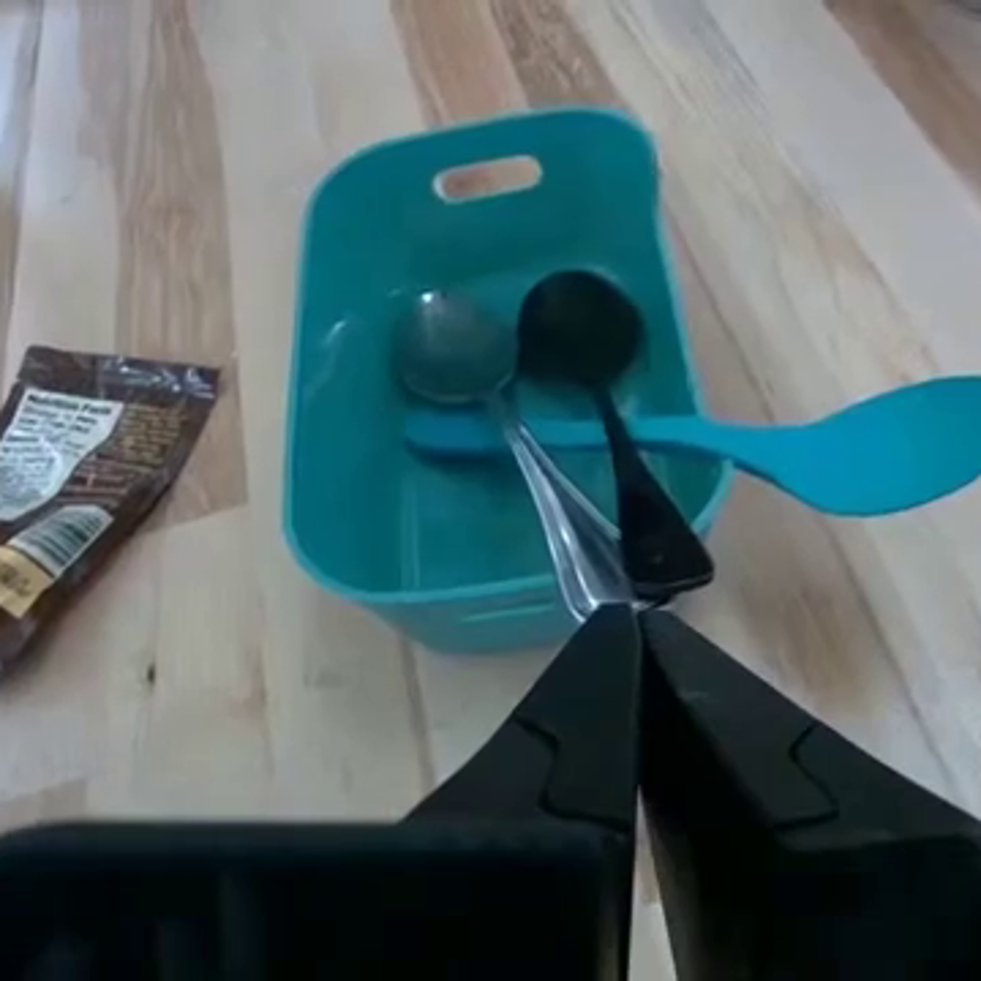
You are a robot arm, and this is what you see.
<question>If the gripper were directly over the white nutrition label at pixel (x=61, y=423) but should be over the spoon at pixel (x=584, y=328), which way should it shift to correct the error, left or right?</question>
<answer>right</answer>
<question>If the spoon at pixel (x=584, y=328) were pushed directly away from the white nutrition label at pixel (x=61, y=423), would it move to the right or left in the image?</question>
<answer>right</answer>
